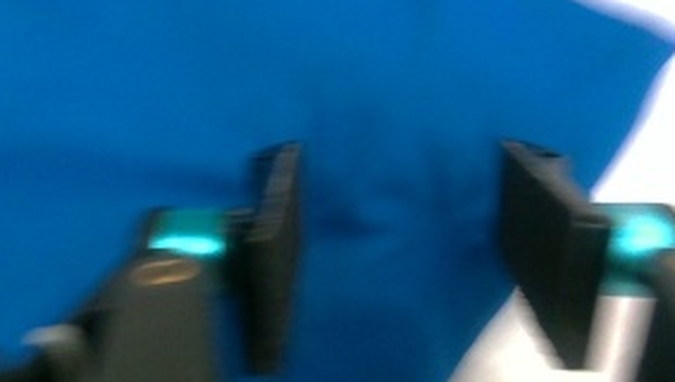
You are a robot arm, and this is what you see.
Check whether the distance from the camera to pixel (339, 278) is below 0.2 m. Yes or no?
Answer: Yes.
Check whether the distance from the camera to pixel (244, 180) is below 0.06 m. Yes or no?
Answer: No.
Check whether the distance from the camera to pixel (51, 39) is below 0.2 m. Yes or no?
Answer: Yes.
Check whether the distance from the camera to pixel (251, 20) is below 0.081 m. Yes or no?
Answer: No.
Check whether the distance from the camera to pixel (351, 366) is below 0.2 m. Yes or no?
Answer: Yes.
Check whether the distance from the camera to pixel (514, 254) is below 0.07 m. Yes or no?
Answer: No.
